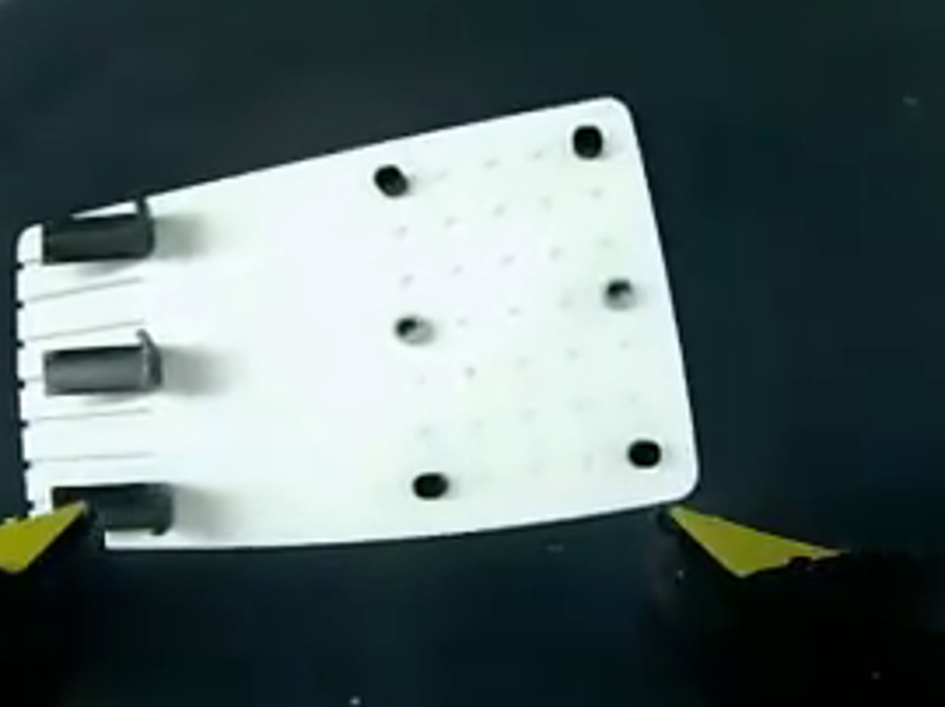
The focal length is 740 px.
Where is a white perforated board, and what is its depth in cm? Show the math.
Pixel: (299, 418)
Opposite edges: (311, 161), (374, 538)
Size in the image = √((374 - 311)² + (538 - 161)²) = 382 px
Physical size ≈ 15.8 cm
Distance from the camera = focal length · physical size / size in the image = 740 · 15.8 / 382 = 30.6 cm
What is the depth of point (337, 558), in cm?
28.1
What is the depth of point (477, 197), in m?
0.292
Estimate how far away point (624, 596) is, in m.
0.248
